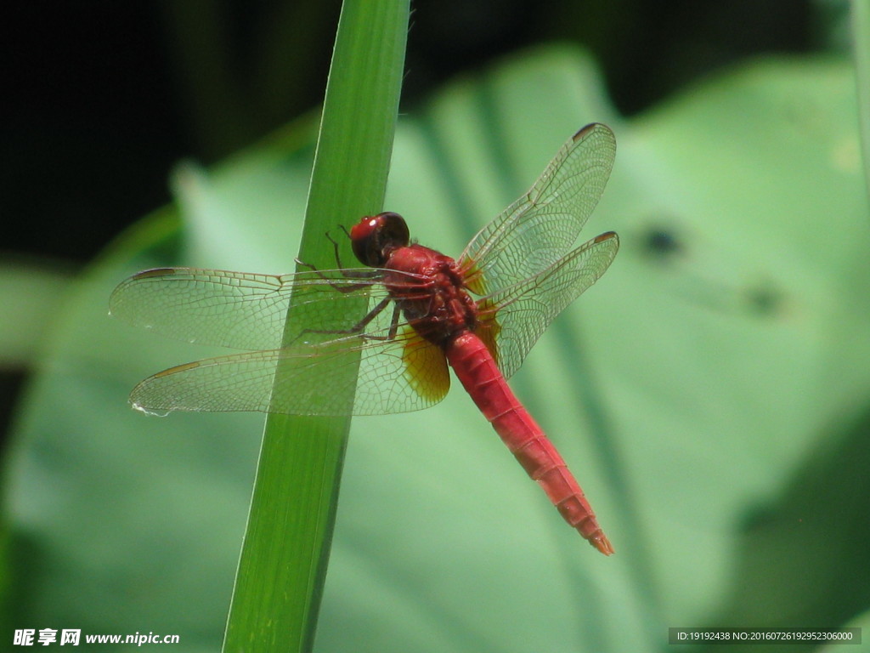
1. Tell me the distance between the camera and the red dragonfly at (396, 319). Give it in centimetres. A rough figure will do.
10
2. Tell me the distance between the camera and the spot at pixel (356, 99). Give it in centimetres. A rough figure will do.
8
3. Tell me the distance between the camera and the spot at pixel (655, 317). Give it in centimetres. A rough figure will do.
13
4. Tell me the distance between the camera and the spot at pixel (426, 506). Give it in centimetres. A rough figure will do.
12
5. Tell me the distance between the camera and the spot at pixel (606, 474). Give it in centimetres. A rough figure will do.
12
